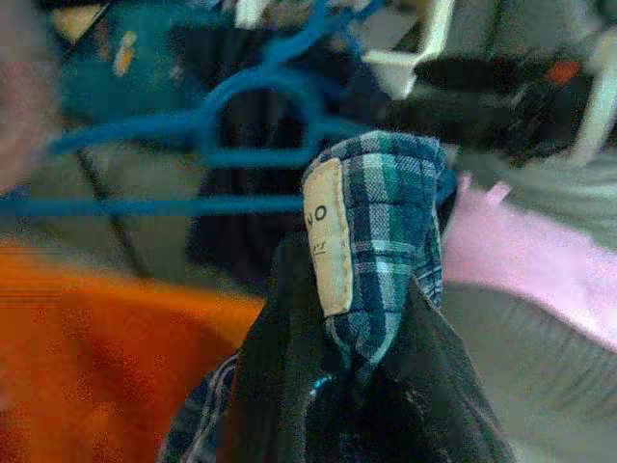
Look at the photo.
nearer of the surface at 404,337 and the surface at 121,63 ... surface at 404,337
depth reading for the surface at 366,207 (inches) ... 2.5
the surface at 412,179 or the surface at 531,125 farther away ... surface at 531,125
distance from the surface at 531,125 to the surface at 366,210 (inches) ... 9.0
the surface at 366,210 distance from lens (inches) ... 2.5
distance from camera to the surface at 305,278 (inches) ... 2.8
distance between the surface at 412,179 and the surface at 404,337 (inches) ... 1.0
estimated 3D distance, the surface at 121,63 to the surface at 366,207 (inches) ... 39.3
